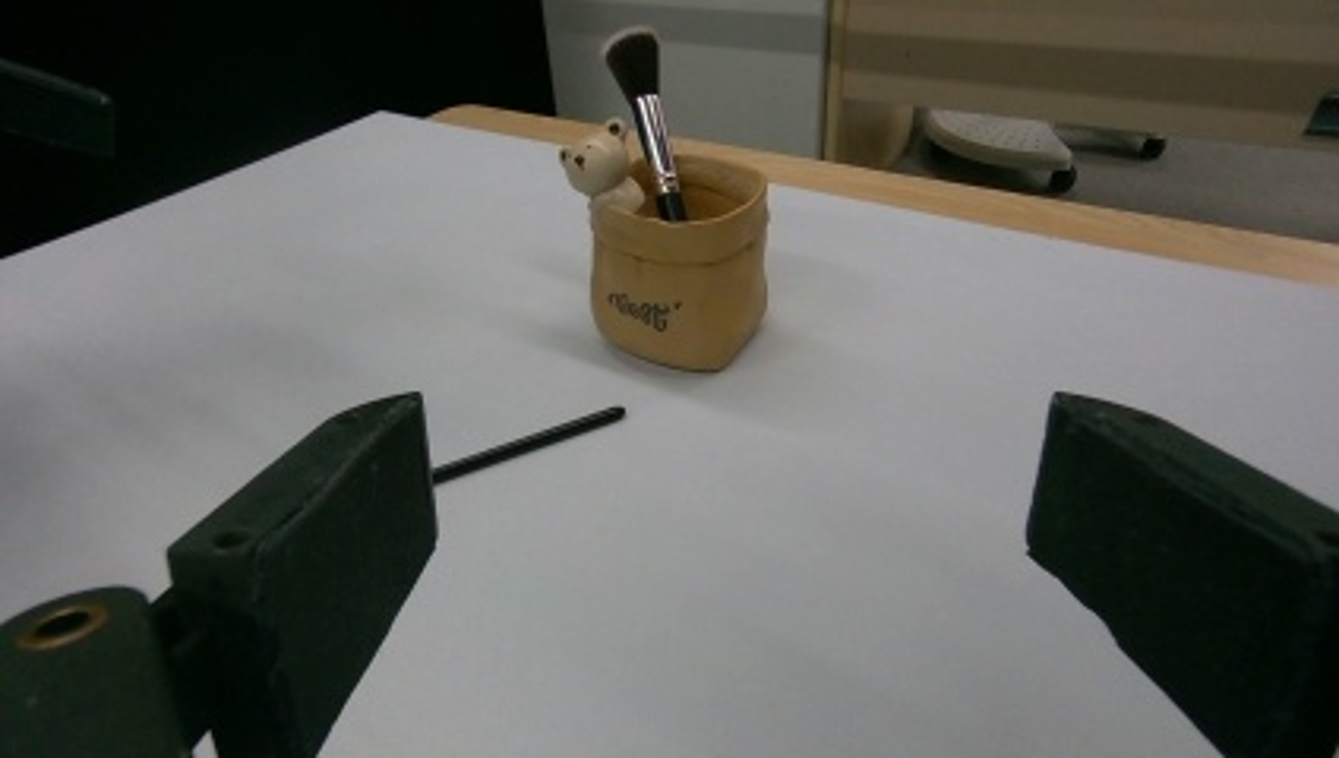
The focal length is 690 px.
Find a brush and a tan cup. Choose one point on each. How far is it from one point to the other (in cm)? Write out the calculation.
Brush: at (633, 42), depth ≈ 30.6 cm
Tan cup: at (677, 273), depth ≈ 28.4 cm
Gap in the image plane ≈ 10.8 cm
Depth gap = 30.6 - 28.4 = 2.2 cm
Distance = √(gap in the image plane² + depth gap²) = √(10.8² + 2.2²) = 11.0 cm
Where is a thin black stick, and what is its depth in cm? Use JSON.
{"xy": [475, 462], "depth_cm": 28.0}
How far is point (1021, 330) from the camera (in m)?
0.32
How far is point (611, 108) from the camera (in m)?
1.69
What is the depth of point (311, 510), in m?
0.07
